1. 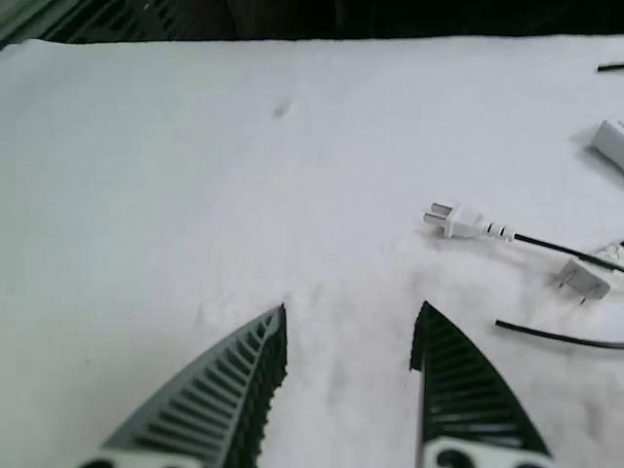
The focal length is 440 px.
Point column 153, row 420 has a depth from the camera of 84 mm.
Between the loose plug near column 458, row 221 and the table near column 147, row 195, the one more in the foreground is the loose plug.
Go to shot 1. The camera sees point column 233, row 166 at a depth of 337 mm.
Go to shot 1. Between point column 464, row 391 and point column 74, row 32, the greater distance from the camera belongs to point column 74, row 32.
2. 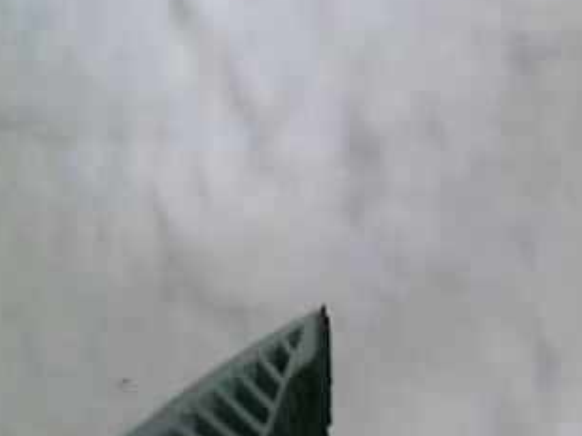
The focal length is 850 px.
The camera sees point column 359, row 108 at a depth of 169 mm.
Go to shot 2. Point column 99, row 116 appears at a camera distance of 185 mm.
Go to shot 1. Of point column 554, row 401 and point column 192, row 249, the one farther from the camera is point column 192, row 249.
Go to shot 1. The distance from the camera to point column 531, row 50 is 386 mm.
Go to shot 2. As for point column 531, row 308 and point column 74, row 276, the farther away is point column 74, row 276.
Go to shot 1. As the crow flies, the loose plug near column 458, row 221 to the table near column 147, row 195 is 220 mm.
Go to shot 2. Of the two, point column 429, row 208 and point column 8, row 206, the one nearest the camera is point column 429, row 208.
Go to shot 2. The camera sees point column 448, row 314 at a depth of 160 mm.
